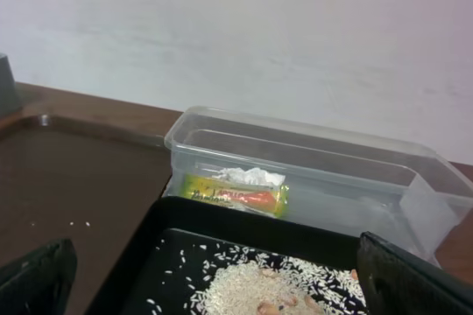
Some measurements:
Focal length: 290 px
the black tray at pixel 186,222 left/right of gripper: left
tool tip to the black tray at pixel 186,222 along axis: 19 centimetres
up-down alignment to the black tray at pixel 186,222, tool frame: down by 13 centimetres
